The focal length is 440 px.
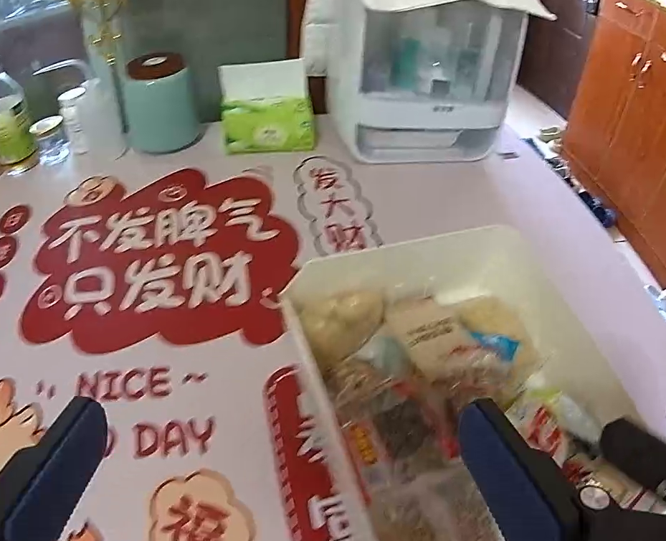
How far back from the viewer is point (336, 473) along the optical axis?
322mm

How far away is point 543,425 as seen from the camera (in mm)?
303

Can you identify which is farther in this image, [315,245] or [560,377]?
[315,245]

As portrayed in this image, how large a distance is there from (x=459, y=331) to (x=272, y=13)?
0.557 meters

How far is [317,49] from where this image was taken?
0.595 metres

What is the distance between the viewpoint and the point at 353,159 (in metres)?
0.629

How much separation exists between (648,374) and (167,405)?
1.709 feet

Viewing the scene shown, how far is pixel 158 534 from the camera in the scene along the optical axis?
27.1cm

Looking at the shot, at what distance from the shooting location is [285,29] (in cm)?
63.6

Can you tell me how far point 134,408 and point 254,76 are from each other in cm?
48.4

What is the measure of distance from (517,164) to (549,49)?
261.7 cm

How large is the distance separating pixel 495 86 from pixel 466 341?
40.4 centimetres

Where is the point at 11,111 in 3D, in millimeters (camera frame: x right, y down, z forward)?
(-474, -246, 500)

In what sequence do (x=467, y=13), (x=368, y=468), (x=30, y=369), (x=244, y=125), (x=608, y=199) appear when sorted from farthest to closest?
(x=608, y=199) → (x=244, y=125) → (x=467, y=13) → (x=30, y=369) → (x=368, y=468)

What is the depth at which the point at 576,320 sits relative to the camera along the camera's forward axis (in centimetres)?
34.7

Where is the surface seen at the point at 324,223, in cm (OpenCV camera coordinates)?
(-1.0, -5.6, 52.7)

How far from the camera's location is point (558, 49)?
8.027ft

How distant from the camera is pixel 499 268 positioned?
17.29 inches

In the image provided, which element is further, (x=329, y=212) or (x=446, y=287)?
(x=329, y=212)

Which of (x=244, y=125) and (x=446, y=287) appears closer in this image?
(x=446, y=287)

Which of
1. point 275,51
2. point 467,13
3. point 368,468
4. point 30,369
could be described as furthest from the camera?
point 275,51

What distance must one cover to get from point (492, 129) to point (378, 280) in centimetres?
36.6

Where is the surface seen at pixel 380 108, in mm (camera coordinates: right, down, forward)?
(65, -207, 541)
